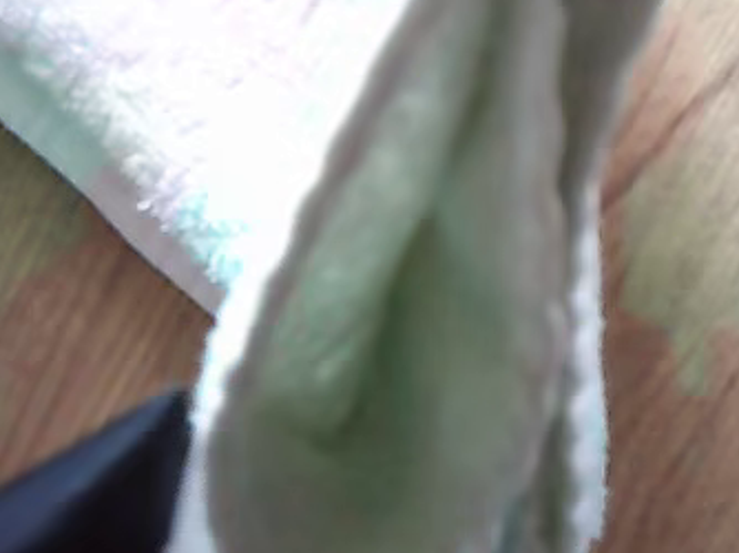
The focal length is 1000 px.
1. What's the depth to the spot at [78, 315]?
The spot at [78, 315] sits about 6.9 inches away.
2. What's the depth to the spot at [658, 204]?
The spot at [658, 204] sits about 6.1 inches away.
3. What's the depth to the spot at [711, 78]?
The spot at [711, 78] sits about 6.1 inches away.
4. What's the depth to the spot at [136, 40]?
The spot at [136, 40] sits about 6.4 inches away.
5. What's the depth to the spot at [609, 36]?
The spot at [609, 36] sits about 2.6 inches away.
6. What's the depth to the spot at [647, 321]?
The spot at [647, 321] sits about 6.1 inches away.
